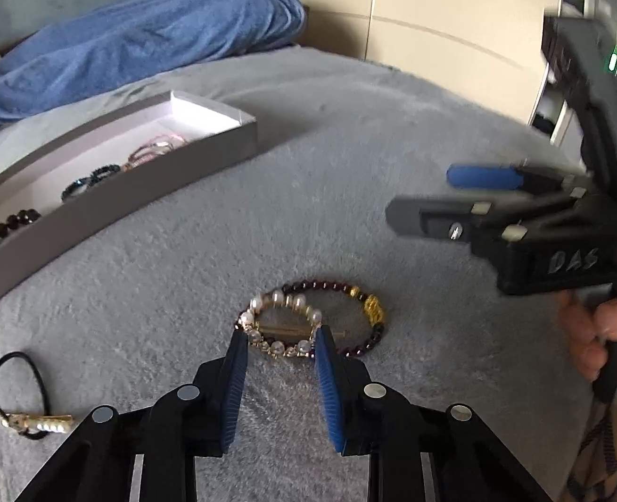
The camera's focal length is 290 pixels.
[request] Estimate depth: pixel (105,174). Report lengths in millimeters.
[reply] 219
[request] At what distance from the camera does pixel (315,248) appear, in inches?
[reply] 7.1
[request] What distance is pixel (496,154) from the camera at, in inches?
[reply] 13.6
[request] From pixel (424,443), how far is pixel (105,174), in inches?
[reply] 11.8
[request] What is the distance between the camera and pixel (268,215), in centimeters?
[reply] 19.9
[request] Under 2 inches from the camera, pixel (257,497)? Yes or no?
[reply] No.
